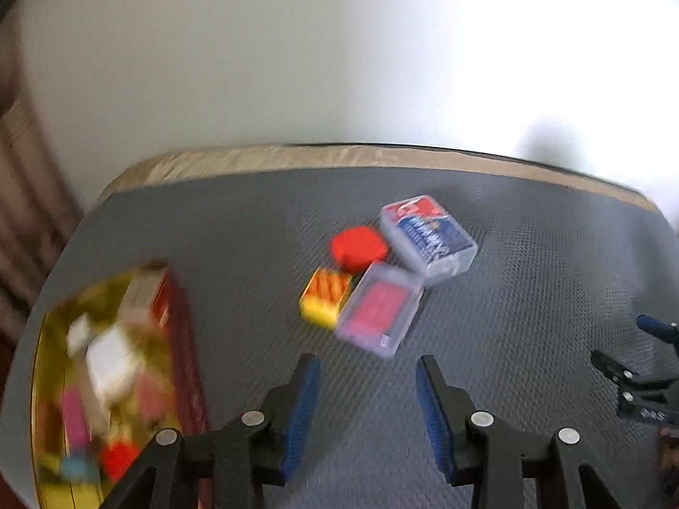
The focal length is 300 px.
Operator: how long the card cases @ [379, 308] in real life
No need to be exact.
Robot: 8 cm
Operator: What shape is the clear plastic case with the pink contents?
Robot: It is rectangular.
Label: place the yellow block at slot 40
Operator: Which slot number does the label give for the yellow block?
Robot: Slot 40
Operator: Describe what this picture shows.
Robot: A gripper reaches over a dark grey tabletop where a few small objects sit together, with a gold-lined box full of assorted items on the left and a pale wall behind.
Operator: check: width of the card cases @ [379, 308] < 2 cm?
Robot: no
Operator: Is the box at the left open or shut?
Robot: Open
